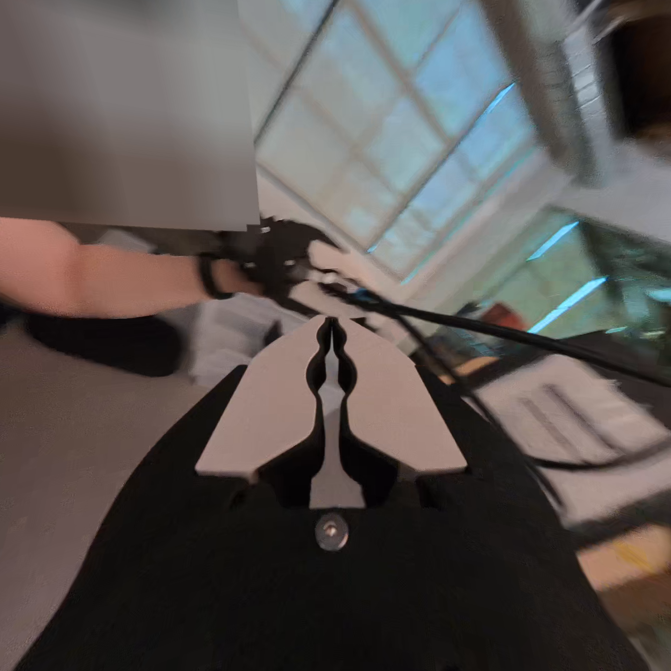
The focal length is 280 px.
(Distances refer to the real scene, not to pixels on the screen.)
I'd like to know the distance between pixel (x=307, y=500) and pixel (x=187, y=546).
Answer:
approx. 0.44 meters
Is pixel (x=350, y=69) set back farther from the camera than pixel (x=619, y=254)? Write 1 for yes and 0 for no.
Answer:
0
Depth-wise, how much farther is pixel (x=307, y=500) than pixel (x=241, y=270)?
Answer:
approx. 0.13 meters
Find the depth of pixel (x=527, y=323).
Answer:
approx. 4.88 meters
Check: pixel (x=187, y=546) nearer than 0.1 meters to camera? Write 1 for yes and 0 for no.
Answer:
1
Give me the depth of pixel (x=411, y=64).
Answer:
approx. 2.38 meters
